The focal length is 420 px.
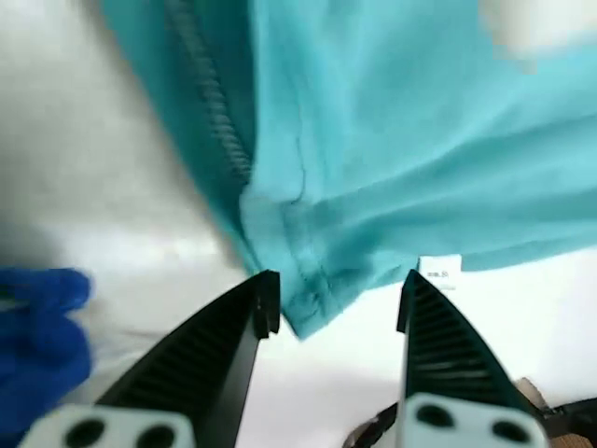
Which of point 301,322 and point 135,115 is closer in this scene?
point 135,115

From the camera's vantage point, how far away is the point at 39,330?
117 millimetres

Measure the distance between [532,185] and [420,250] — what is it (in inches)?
1.79

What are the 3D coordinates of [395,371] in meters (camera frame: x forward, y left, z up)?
(0.215, -0.050, -0.075)

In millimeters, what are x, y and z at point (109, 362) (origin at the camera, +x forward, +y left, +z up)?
(168, 75, -55)

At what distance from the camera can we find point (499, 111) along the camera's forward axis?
13.2 centimetres

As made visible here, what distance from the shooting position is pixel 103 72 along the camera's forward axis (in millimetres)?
107

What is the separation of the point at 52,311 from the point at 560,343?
23.3cm

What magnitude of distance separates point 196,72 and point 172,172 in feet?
0.102

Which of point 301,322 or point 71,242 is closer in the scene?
point 71,242

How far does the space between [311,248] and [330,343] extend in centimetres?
6.2

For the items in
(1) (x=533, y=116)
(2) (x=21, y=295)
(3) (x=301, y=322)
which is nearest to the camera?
(2) (x=21, y=295)

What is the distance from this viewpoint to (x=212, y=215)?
0.139 metres

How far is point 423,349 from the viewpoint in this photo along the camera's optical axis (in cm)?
9.4

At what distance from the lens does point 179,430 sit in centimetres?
7.1

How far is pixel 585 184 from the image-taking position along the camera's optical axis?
0.155 m

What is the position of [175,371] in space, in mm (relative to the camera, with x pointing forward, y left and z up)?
(89, 26, -31)

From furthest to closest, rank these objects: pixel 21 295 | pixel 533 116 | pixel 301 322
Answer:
pixel 301 322 → pixel 533 116 → pixel 21 295

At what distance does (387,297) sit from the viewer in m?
0.179

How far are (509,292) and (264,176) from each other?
0.129 meters

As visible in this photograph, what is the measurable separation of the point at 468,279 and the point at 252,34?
132mm

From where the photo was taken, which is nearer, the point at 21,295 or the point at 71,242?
the point at 21,295

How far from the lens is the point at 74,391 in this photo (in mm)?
153
